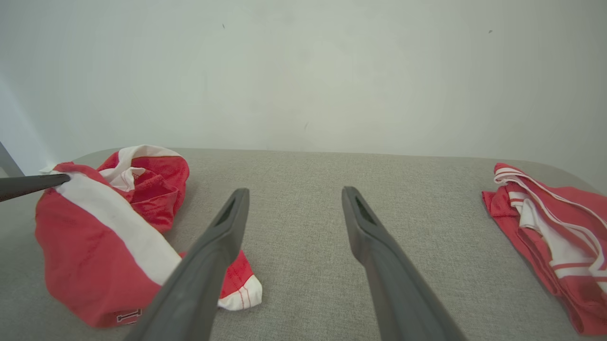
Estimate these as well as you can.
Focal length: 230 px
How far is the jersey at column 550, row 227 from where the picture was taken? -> 8.5 inches
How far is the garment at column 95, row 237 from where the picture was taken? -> 7.8 inches
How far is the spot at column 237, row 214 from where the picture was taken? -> 3.7 inches
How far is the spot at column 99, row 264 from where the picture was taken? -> 7.5 inches
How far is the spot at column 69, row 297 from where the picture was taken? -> 7.3 inches
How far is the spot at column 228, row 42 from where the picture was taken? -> 22.1 inches
